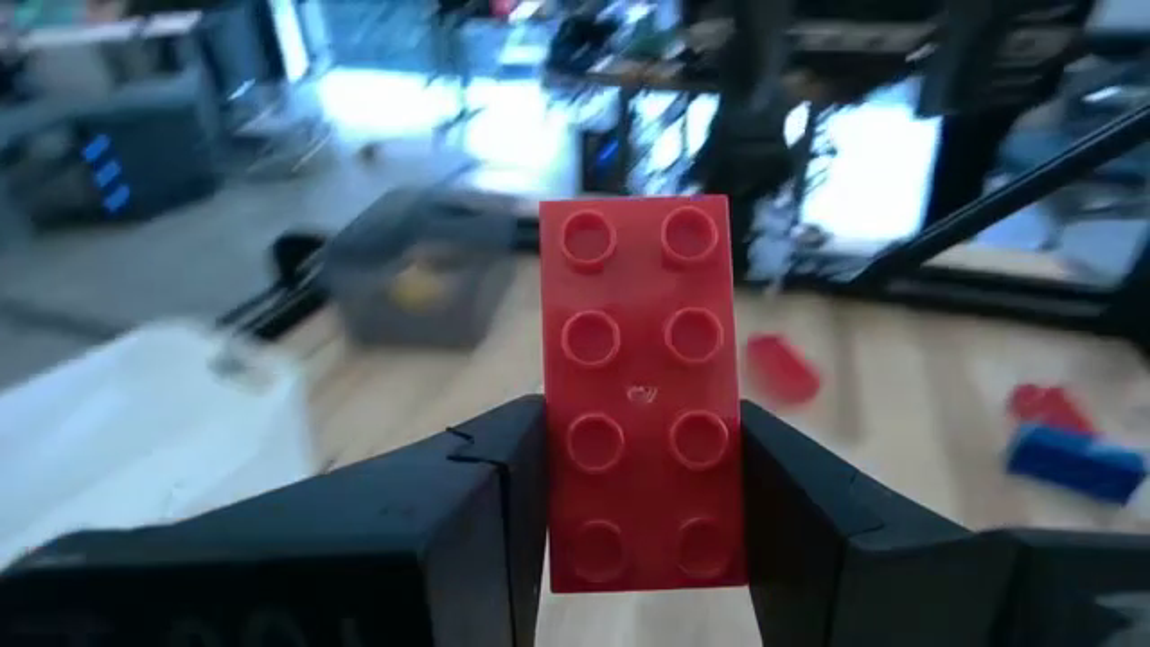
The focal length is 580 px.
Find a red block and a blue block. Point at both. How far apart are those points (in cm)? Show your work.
Red block: pixel (640, 378), depth ≈ 9.5 cm
Blue block: pixel (1061, 457), depth ≈ 36.7 cm
Offset in the image plane ≈ 30.6 cm
Depth offset = 36.7 - 9.5 = 27.2 cm
Straight-line distance = √(offset in the image plane² + depth offset²) = √(30.6² + 27.2²) = 40.9 cm
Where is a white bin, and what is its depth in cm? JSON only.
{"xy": [153, 432], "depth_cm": 39.2}
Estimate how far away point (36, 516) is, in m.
0.341
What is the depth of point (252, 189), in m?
3.361
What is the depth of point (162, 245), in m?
2.742
